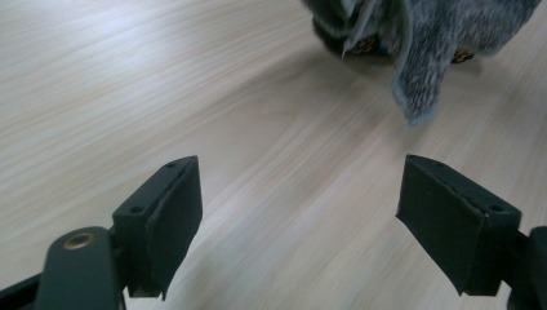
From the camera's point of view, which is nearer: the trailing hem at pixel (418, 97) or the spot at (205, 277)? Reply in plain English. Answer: The spot at (205, 277) is the nearer one.
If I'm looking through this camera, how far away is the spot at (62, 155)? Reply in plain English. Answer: Roughly 0.142 m.
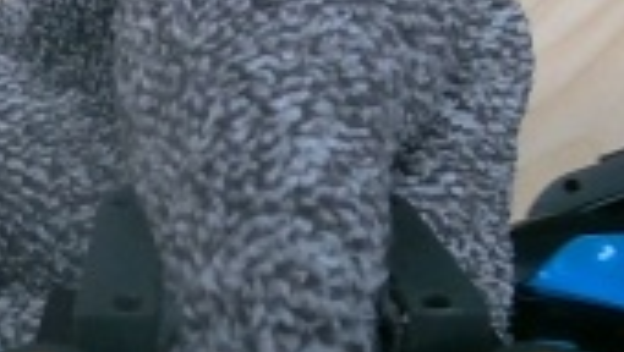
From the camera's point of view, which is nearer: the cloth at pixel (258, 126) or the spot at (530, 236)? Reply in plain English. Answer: The cloth at pixel (258, 126) is the nearer one.
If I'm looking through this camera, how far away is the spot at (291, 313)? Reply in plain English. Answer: Roughly 0.070 m.
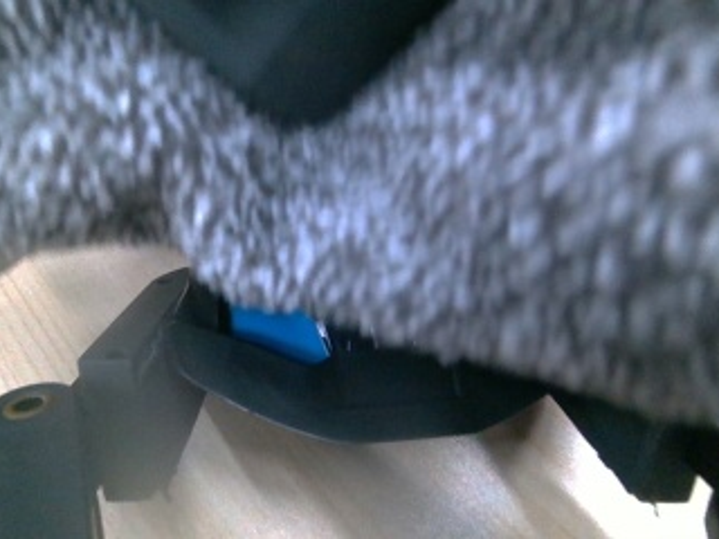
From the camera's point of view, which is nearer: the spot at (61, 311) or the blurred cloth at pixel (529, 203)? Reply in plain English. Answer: The blurred cloth at pixel (529, 203) is the nearer one.
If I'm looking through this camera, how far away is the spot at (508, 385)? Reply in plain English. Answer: Roughly 0.071 m.
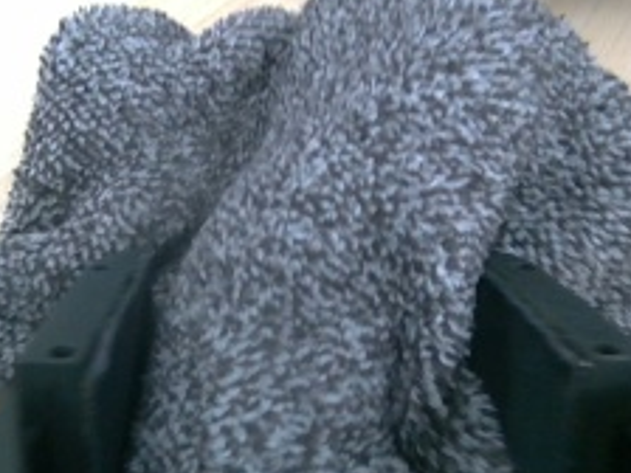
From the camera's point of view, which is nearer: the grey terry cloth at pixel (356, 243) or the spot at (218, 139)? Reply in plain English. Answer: The grey terry cloth at pixel (356, 243) is the nearer one.
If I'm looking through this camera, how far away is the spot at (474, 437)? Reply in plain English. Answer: Roughly 0.082 m.
